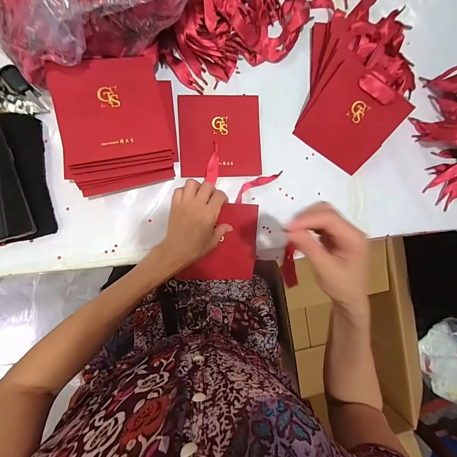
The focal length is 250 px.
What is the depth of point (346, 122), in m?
0.441
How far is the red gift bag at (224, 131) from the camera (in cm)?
44.2
